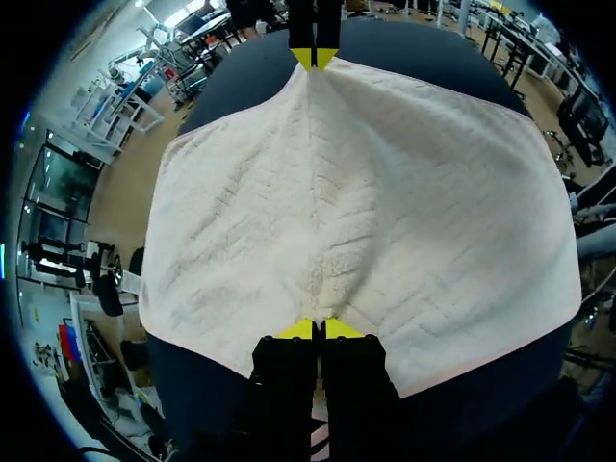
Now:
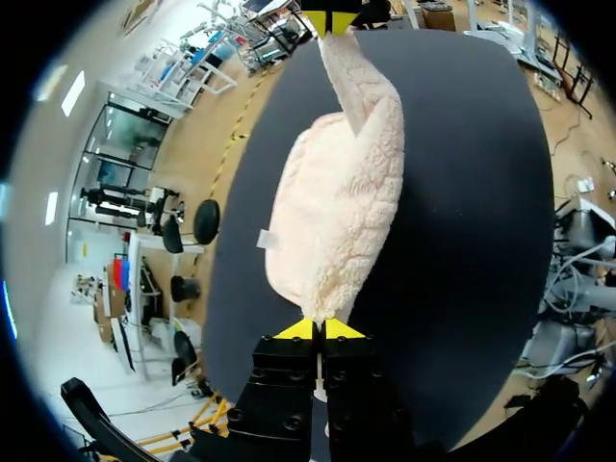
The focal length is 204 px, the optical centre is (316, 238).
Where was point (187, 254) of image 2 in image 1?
[130, 315]
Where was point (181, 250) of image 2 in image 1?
[122, 311]
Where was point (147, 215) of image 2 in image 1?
[85, 272]
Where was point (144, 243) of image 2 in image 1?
[84, 306]
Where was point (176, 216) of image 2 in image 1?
[114, 272]
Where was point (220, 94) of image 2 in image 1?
[148, 132]
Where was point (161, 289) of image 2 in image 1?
[115, 355]
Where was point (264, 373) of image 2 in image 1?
on the gripper
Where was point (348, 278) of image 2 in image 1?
moved
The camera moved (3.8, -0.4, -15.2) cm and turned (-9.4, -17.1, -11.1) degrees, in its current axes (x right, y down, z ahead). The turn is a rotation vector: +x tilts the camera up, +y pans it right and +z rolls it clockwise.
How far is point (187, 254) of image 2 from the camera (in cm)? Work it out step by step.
Match in image 1: (130, 315)
Lens distortion: too large to triangulate
Estimated depth: about 179.5 cm
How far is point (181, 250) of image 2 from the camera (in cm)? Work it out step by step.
Match in image 1: (122, 311)
Lens distortion: too large to triangulate
Estimated depth: about 104.1 cm
